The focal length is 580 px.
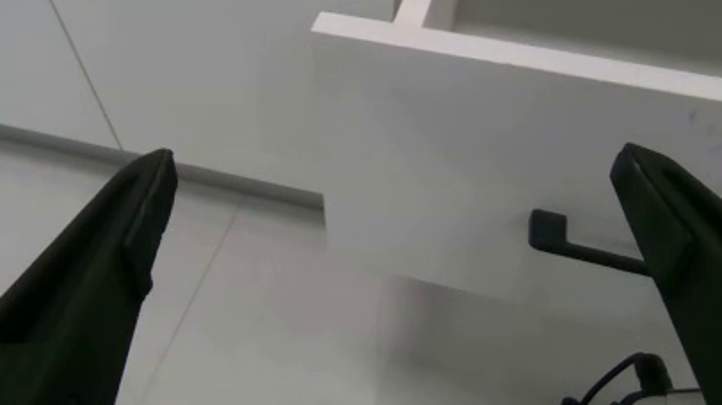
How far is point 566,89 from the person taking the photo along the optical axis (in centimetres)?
27.4

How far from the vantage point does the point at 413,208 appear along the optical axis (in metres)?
0.37

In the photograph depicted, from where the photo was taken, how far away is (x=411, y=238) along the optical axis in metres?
0.40

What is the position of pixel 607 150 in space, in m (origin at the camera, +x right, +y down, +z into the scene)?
(0.125, -0.026, 0.294)

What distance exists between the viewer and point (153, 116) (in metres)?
0.74

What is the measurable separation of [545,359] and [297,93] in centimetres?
44.2

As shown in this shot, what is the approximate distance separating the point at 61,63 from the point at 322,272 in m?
0.42

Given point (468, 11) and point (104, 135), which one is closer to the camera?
point (468, 11)

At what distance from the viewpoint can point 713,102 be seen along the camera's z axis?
258mm

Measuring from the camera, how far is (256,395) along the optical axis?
703 mm

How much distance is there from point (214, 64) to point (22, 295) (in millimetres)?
593

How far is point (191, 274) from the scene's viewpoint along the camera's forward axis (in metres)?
0.80

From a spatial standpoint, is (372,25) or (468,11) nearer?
(372,25)

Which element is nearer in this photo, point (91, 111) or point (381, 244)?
point (381, 244)

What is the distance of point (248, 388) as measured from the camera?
0.71 metres

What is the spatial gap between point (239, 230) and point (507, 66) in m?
0.63

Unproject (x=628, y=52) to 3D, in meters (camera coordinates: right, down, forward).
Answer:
(0.256, -0.144, 0.557)
